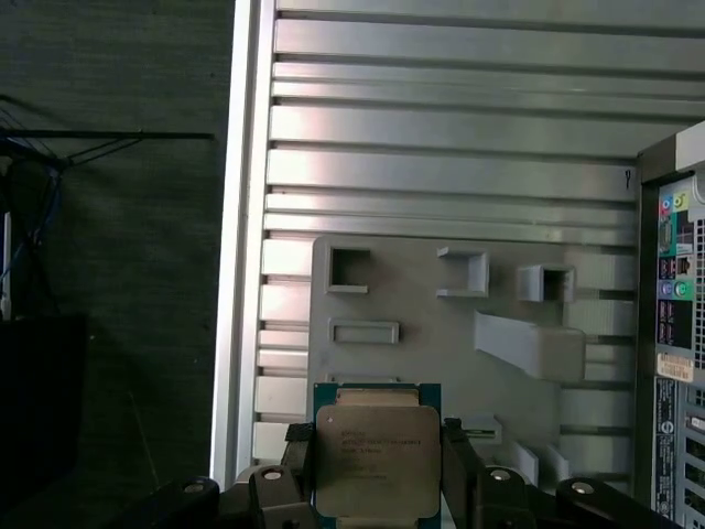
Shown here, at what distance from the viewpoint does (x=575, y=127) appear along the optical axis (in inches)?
15.30

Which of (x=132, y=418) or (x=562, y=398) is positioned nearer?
(x=562, y=398)

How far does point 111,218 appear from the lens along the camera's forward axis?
1.26m

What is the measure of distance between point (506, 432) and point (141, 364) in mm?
1128

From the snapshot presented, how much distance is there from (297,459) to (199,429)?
1229 millimetres

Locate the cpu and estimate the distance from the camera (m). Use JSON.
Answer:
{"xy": [377, 442], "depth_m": 0.149}

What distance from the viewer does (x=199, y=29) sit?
1.28m

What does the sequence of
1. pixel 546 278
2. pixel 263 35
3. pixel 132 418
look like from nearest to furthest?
pixel 546 278 < pixel 263 35 < pixel 132 418

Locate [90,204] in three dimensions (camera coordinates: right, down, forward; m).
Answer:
(-0.754, -0.187, 1.259)

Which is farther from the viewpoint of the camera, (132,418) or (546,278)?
(132,418)

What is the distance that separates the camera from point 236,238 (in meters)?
0.38

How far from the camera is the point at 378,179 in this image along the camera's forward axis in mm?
387

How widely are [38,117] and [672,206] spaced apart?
1551 millimetres

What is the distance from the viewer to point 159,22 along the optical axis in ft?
4.22

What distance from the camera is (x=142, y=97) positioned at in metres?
1.28

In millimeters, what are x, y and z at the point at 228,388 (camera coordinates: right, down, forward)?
(-106, 104, 378)

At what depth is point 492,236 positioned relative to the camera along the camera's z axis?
385 mm

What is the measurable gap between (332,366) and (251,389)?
2.92 inches
